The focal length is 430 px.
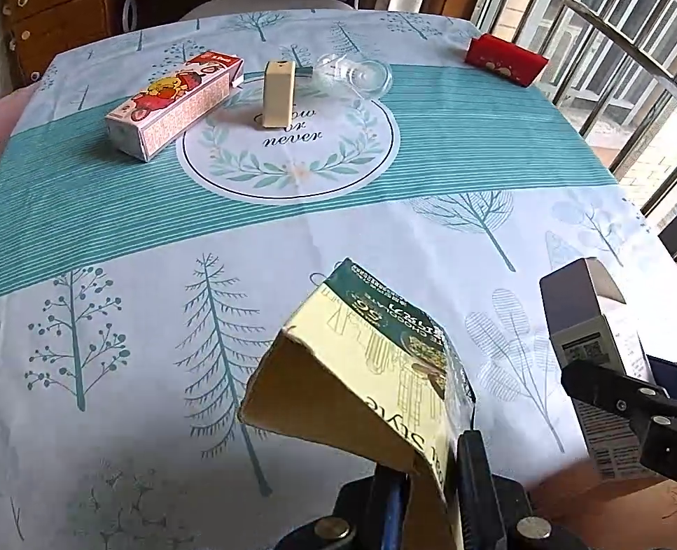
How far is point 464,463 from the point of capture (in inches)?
3.65

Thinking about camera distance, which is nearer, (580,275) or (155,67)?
(580,275)

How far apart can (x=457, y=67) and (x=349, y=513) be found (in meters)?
0.543

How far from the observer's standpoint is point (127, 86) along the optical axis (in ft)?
1.360

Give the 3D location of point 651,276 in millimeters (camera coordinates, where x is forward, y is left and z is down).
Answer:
(320, -284, -8)

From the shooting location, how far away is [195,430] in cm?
21.8

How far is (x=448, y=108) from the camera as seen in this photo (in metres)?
0.426

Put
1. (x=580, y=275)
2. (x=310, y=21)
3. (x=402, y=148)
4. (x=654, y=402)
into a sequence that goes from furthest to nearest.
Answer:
1. (x=310, y=21)
2. (x=402, y=148)
3. (x=580, y=275)
4. (x=654, y=402)

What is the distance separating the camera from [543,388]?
249 mm

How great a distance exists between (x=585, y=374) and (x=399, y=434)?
128 mm

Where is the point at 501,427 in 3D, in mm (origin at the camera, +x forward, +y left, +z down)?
(233, -96, 91)

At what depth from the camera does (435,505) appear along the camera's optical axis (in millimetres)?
92

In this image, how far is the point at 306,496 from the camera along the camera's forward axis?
0.204 metres

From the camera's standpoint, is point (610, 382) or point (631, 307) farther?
point (631, 307)

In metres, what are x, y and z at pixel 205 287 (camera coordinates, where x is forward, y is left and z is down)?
(0.273, 0.087, 0.006)

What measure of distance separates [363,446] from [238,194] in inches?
10.40

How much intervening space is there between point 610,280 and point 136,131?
349mm

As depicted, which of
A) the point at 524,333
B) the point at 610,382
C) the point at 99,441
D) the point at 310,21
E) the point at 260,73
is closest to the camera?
the point at 610,382

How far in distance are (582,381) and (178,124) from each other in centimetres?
36.3

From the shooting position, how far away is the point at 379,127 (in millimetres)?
390

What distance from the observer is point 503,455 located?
0.729ft

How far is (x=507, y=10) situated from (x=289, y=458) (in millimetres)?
1237
